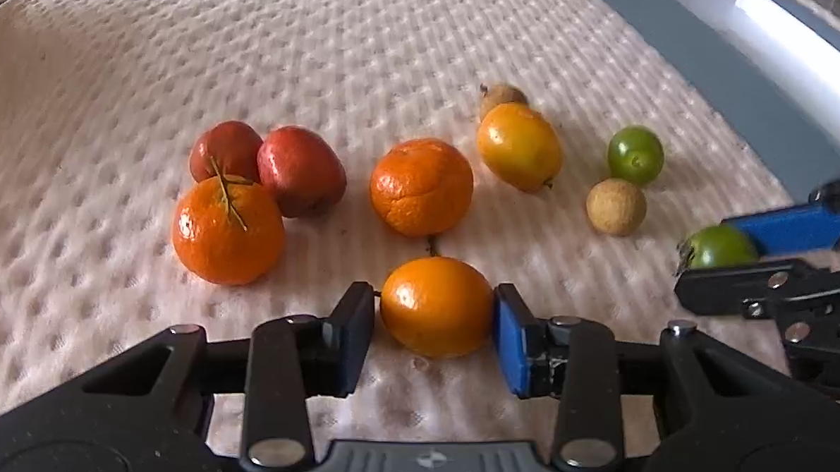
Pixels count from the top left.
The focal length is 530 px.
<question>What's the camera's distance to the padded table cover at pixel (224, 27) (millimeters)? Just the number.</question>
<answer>334</answer>
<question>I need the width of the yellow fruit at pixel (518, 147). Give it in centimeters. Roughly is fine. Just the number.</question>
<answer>4</answer>
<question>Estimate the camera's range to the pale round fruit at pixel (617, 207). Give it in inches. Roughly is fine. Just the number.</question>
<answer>8</answer>
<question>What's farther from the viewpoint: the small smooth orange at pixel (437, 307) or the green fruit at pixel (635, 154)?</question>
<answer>green fruit</answer>
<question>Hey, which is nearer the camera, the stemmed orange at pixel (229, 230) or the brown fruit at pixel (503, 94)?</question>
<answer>stemmed orange</answer>
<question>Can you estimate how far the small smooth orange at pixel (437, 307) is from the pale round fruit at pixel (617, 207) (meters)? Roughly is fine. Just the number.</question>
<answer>0.10</answer>
